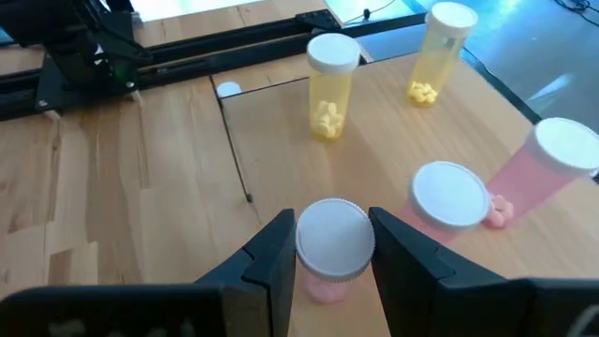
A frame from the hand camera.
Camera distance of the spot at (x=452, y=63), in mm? roughly 197 mm
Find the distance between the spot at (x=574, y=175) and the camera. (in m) roughly 0.119 m
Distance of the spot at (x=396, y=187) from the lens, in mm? roughly 178 mm
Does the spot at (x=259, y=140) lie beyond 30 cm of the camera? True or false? false
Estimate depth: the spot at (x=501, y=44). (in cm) roughly 193.0 cm
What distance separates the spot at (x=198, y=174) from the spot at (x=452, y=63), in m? roughly 0.282 m
